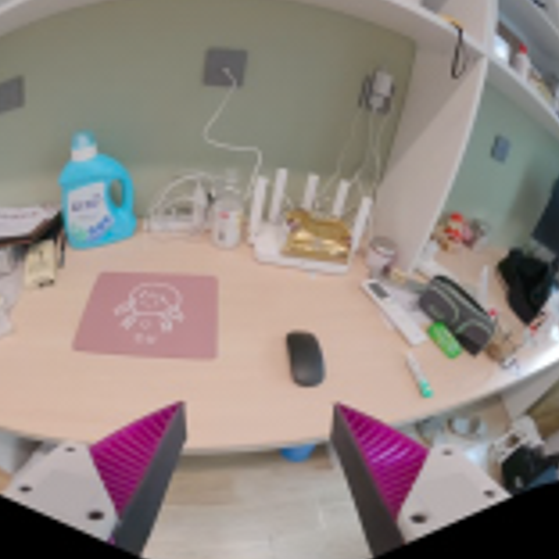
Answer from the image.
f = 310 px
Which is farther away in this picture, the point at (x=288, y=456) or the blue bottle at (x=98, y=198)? It's the point at (x=288, y=456).
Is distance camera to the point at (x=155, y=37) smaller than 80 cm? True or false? true
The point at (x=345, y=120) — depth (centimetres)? About 71 cm.
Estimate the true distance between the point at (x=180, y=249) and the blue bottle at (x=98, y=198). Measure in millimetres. The distance is about 230 mm.
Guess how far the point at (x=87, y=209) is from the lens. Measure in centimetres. Somewhere near 59 cm.
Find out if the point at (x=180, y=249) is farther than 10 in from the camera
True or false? true
